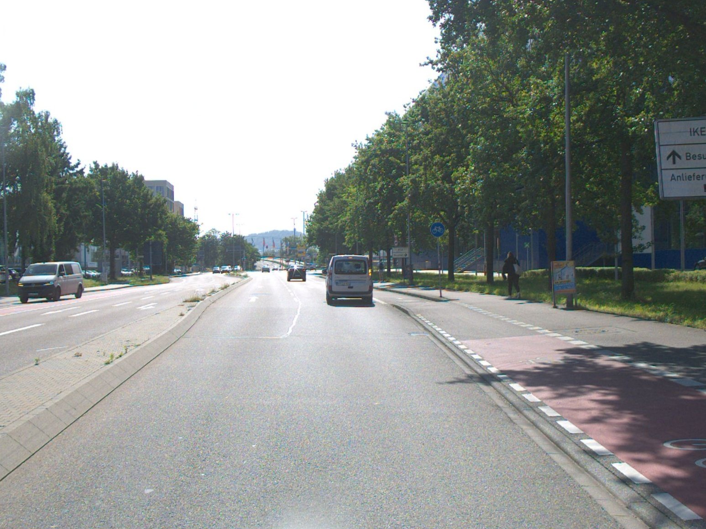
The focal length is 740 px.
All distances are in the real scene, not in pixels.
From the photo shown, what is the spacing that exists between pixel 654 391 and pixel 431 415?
2680 millimetres

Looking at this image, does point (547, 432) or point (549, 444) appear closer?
point (549, 444)

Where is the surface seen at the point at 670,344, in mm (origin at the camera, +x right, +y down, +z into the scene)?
(4984, 1208, 11706)

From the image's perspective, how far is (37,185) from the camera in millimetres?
55240

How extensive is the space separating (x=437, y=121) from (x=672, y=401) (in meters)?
40.6

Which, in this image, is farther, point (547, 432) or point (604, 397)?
point (604, 397)

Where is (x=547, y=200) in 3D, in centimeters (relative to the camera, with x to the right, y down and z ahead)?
(914, -286, 3482)

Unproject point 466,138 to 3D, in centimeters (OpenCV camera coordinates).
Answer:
(610, -645, 3966)

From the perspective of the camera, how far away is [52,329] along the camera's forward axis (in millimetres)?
18258

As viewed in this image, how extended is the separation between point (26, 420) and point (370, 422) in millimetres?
3059

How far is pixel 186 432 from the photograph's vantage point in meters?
6.55

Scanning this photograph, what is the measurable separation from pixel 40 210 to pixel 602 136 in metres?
37.6

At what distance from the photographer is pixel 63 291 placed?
38.2 m

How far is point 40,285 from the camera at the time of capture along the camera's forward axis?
36944mm

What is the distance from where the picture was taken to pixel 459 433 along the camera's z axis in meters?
6.68

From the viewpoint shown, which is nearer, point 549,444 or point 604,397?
point 549,444

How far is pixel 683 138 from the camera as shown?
526 inches

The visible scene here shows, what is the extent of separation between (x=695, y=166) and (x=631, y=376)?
5710 millimetres

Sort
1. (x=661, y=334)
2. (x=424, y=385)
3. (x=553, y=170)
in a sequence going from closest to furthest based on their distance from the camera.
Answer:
1. (x=424, y=385)
2. (x=661, y=334)
3. (x=553, y=170)

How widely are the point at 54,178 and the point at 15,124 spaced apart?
30.1 ft

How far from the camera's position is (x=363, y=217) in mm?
72885

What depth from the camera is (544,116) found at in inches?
1022

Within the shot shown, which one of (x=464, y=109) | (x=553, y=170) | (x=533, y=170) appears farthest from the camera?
(x=464, y=109)
